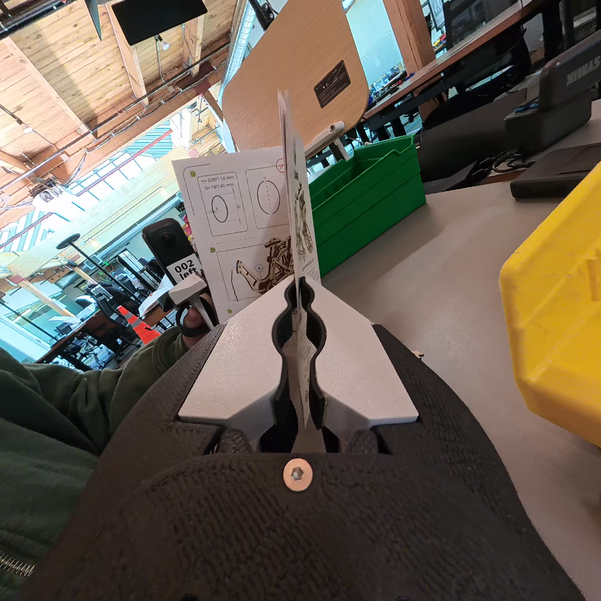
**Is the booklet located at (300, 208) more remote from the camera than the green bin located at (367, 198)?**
No.

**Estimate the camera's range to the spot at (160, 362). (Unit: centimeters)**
Roughly 31.0 cm.

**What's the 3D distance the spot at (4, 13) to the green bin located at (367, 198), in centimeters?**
About 403.1 cm, straight-line.

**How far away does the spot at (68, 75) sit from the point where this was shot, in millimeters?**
It's roughly 3558 mm from the lens.

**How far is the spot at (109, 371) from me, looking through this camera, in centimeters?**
37.9 cm or so.

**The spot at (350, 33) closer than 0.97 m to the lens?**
Yes.

